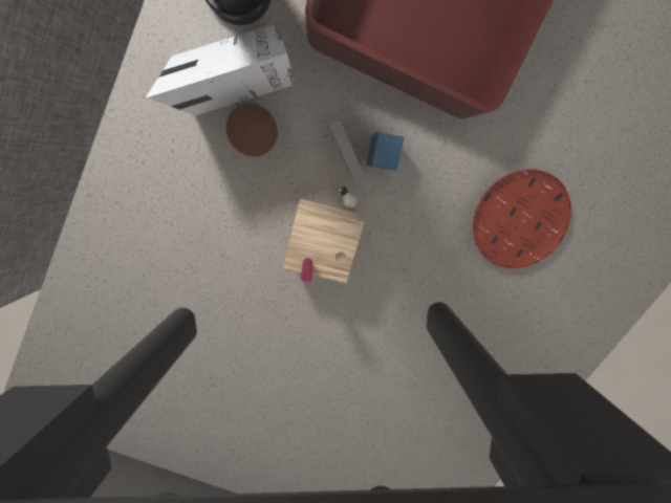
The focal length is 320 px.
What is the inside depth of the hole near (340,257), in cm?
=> 0.5cm
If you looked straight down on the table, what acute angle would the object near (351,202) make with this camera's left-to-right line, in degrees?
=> 59°
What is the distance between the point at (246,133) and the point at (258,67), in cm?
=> 8.3cm
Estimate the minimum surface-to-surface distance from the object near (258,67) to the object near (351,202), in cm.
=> 15.3cm
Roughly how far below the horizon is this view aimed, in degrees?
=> 74°
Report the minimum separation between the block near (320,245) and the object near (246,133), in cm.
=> 7.8cm
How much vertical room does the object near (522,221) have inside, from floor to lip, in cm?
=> 1.1cm
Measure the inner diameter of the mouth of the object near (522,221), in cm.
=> 15.6cm
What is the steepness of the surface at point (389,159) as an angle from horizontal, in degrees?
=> 0°
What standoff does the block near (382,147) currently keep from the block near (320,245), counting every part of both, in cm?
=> 7.2cm
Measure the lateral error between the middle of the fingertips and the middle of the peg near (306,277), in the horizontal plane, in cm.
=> 6.2cm
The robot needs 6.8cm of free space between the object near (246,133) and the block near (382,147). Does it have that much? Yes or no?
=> Yes
